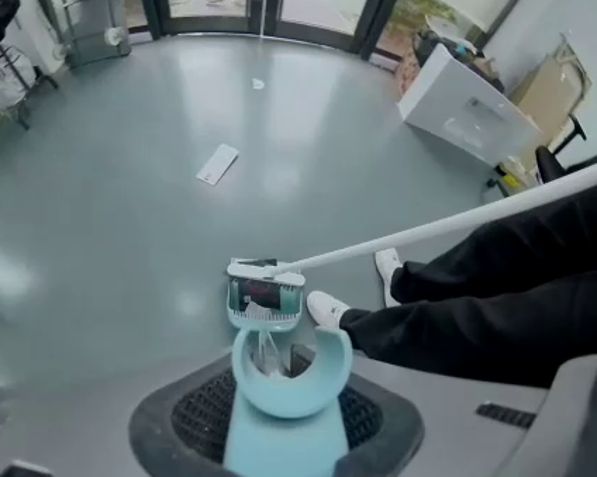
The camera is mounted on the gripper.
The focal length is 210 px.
the surface at (161,232)–the surface at (313,303) distance (inches)	24.8
the surface at (376,137) to the surface at (231,110) dist (inches)	32.6
the surface at (376,137) observed depth (inches)	46.1
camera proximity the surface at (313,303) vs the surface at (231,110)	surface at (313,303)
the surface at (324,179)-to-surface at (444,176) depth gap (inches)	10.6
the surface at (161,232) depth from viewpoint (inches)	27.9
est. distance the surface at (444,176) to the surface at (324,179) (inches)	34.5
